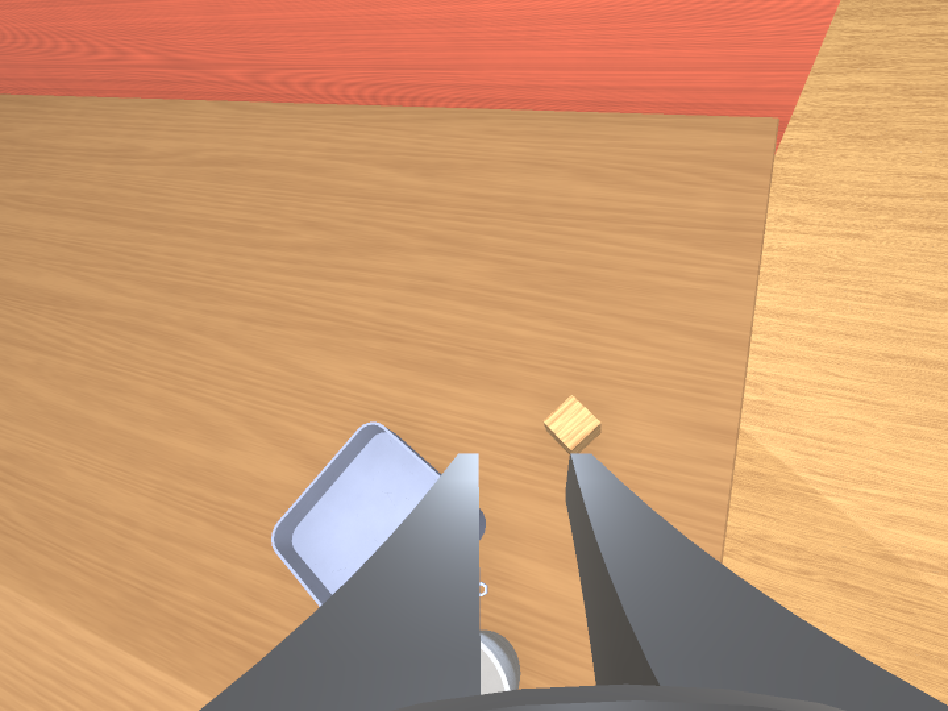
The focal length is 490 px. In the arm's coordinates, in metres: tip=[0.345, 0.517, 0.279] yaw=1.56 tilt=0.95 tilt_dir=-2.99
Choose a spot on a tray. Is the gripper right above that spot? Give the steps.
Tray: at (352, 508)
Spot straight below the gripper: (579, 542)
Error right in the image ≈ -0.205 m
Error up in the image ≈ 0.032 m
Image right, in the arm's axes = (cos(yaw), sin(yaw)) = (cos(1.56), sin(1.56)) = (0.011, 1.000)
Image up, in the arm's axes = (-sin(yaw), cos(yaw)) = (-1.000, 0.011)
Move = error right × image right + error up × image up = -0.205 × (0.011, 1.000) + 0.032 × (-1.000, 0.011) = (-0.034, -0.205) m
Target = tip + move = (0.345, 0.517) + (-0.034, -0.205) = (0.311, 0.312) m
Length of the move = √((-0.034)² + (-0.205)²) = 0.208 m
Lined up (within 0.02 m)? 0.208 ≥ 0.02, so no
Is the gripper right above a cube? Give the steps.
Cube: at (573, 425)
Spot straight below the gripper: (579, 542)
Error right in the image ≈ 0.003 m
Error up in the image ≈ 0.090 m
Image right, in the arm's axes = (cos(yaw), sin(yaw)) = (cos(1.56), sin(1.56)) = (0.011, 1.000)
Image up, in the arm's axes = (-sin(yaw), cos(yaw)) = (-1.000, 0.011)
Move = error right × image right + error up × image up = 0.003 × (0.011, 1.000) + 0.090 × (-1.000, 0.011) = (-0.090, 0.004) m
Target = tip + move = (0.345, 0.517) + (-0.090, 0.004) = (0.255, 0.521) m
Length of the move = √((-0.090)² + 0.004²) = 0.090 m
Lined up (within 0.02 m)? 0.090 ≥ 0.02, so no
